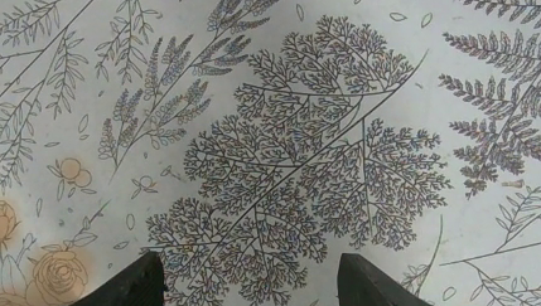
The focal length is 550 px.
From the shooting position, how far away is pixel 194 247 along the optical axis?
250mm

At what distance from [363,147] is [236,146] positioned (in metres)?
0.057

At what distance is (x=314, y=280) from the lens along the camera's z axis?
24.6 centimetres

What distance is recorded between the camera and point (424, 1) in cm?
24.2

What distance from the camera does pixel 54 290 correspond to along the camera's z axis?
25.4cm

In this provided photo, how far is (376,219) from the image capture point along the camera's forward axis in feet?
0.801

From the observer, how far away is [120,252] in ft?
0.827

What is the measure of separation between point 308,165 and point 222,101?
4.8 cm

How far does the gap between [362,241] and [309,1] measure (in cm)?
10.8

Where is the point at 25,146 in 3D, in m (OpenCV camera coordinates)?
(-0.116, -0.003, 0.255)

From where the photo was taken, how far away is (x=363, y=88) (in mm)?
244

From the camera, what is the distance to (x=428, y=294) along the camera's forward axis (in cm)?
24.3

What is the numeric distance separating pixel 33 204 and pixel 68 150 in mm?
32

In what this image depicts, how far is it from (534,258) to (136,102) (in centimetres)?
19.1

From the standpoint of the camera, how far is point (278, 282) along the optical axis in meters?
0.247

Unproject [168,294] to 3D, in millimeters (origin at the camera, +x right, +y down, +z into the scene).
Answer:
(-48, 66, 251)

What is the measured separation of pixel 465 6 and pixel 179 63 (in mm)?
127

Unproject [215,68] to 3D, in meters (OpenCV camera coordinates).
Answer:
(-0.025, -0.037, 0.248)
